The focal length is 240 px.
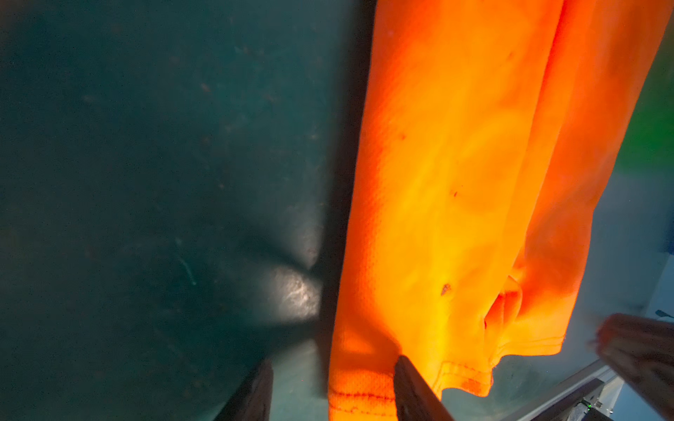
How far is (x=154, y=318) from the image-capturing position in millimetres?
75

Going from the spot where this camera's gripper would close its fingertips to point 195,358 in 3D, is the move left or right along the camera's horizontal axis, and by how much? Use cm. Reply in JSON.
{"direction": "left", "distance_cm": 4.8}

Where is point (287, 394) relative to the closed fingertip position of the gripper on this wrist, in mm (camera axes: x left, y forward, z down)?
(20, 12, 22)

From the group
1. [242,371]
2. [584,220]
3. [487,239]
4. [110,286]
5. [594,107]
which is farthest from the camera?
[584,220]

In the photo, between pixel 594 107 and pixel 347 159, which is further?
pixel 594 107

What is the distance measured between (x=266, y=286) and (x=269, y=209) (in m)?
0.03

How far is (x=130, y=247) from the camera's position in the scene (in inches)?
2.66

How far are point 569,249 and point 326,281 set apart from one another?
7.27 inches

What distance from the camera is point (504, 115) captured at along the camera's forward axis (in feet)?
0.33

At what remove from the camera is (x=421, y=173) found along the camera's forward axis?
8.5 cm

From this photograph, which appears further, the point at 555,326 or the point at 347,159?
the point at 555,326

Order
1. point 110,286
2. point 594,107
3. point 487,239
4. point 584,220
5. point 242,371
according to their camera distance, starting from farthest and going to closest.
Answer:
point 584,220 → point 594,107 → point 487,239 → point 242,371 → point 110,286

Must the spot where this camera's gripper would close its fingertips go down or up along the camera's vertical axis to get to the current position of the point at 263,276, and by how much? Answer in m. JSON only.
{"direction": "up", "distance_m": 0.031}

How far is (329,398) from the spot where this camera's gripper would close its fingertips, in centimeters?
1.7

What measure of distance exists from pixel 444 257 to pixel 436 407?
59 millimetres

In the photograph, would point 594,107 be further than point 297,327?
Yes

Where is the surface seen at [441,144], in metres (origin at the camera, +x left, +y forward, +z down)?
(-0.040, 0.087, -0.026)

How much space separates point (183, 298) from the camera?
0.252 ft

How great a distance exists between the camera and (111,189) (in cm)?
6.3

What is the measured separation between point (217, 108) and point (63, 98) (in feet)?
0.11

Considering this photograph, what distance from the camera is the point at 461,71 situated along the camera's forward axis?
80 millimetres

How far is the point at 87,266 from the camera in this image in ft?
0.21

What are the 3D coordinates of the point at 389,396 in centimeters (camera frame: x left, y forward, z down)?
(-2.3, 9.6, 6.8)

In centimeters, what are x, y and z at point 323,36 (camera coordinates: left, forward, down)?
(0.3, 7.7, -5.6)

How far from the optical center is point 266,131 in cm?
7.6

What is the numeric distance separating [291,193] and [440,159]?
57 millimetres

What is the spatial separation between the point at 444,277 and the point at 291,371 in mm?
80
